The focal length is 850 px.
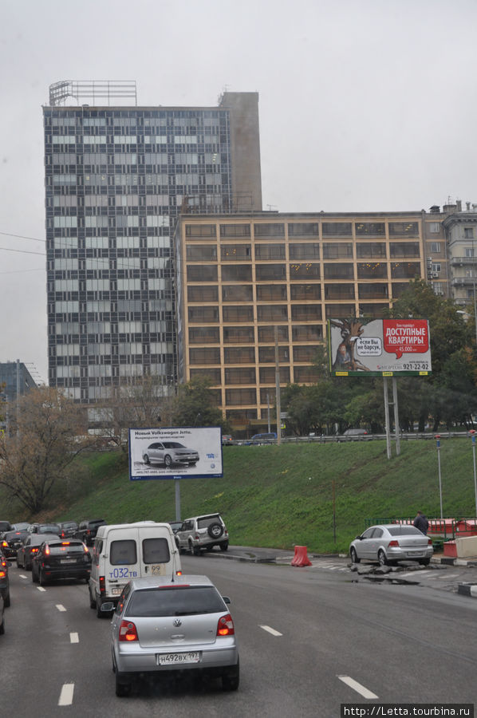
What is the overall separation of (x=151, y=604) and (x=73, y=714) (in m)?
1.62

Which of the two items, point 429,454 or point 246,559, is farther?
point 429,454

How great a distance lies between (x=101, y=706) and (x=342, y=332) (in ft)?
121

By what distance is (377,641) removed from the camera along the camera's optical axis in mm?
13062

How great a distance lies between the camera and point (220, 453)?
51500 millimetres

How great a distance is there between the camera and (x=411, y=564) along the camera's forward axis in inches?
1103

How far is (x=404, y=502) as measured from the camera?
1620 inches

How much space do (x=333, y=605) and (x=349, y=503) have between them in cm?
2627

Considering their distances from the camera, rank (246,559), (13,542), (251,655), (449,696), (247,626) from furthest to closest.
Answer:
(13,542), (246,559), (247,626), (251,655), (449,696)

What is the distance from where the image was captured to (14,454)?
250ft

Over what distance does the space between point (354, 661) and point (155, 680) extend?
2.73 m

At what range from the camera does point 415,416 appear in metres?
71.7

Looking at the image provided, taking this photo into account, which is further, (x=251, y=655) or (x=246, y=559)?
(x=246, y=559)

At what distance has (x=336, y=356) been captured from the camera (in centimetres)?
4491

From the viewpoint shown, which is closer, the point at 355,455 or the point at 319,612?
the point at 319,612

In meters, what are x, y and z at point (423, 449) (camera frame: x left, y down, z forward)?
(-10.41, 5.08, 47.75)

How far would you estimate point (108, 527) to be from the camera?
1856cm

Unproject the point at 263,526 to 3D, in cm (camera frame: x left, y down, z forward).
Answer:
(-142, 950, 4812)

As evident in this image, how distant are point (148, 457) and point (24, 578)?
19.8 m

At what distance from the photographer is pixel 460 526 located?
32.0 metres

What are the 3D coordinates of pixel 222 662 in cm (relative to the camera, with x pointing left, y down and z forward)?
(19, 349, 977)

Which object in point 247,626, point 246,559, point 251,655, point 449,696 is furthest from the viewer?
point 246,559

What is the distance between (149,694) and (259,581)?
1554cm
